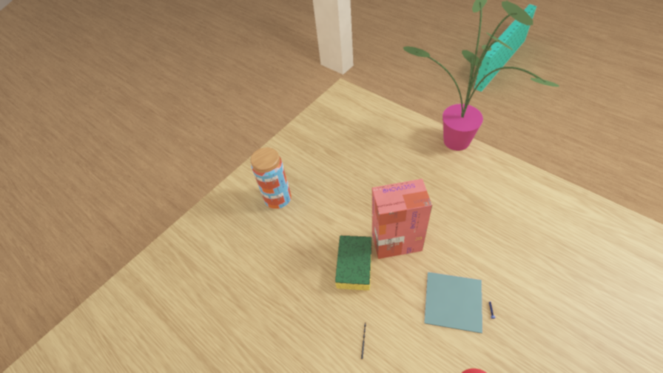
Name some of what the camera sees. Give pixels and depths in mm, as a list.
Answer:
- tile (453, 302): 751 mm
- box (400, 217): 702 mm
- sponge (354, 263): 782 mm
- jar (271, 177): 819 mm

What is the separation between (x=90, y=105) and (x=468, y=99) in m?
2.478

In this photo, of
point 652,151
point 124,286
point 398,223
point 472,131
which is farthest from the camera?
point 652,151

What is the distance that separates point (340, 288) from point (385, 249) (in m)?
0.117

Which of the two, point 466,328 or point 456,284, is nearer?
point 466,328

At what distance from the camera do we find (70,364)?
2.446ft

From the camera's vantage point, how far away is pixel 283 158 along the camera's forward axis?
1.007m

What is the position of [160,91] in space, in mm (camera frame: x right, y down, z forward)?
(-1092, -609, 2546)

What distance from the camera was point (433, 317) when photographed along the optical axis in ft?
2.420

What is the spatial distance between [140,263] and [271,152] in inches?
14.74

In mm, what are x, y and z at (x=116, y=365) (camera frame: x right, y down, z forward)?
(-398, 332, 737)

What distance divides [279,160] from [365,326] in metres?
0.365

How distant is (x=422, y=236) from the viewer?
2.527 feet

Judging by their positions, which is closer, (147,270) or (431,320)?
(431,320)

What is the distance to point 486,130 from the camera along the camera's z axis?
2.117m

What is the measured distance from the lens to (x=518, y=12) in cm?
70.2

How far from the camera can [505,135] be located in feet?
6.841

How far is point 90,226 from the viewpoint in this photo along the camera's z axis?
1960 millimetres
